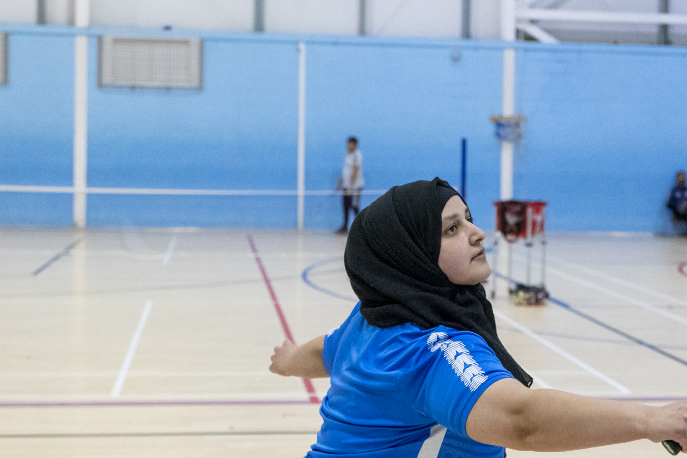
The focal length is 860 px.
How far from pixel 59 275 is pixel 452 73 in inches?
375

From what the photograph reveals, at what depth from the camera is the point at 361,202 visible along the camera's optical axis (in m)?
17.2

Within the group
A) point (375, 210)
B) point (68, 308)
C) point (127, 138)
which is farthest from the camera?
point (127, 138)

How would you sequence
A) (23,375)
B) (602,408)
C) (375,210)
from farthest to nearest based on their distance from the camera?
1. (23,375)
2. (375,210)
3. (602,408)

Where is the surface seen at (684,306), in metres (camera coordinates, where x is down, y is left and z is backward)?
(0.85, -3.75, -9.58)

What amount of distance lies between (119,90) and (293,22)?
3.72 meters

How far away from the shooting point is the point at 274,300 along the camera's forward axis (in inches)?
371

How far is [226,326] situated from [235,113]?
956 centimetres

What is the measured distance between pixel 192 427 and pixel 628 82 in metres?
15.1

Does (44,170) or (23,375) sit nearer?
(23,375)

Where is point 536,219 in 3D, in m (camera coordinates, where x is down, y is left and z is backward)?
(-0.10, -2.11, -9.45)

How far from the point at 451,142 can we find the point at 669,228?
16.3 ft

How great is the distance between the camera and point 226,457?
14.8ft

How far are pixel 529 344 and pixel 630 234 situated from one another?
1137 cm

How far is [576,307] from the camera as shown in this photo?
937 cm

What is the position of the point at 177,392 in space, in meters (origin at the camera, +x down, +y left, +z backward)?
(1.09, 1.11, -5.72)

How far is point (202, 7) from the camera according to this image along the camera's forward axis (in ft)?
55.4

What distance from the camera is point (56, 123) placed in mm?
16433

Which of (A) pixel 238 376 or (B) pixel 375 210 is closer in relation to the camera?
(B) pixel 375 210

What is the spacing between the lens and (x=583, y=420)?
4.68 ft

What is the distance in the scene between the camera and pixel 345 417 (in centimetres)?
175

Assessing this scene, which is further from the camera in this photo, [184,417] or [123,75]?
[123,75]

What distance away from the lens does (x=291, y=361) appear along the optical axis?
226 cm
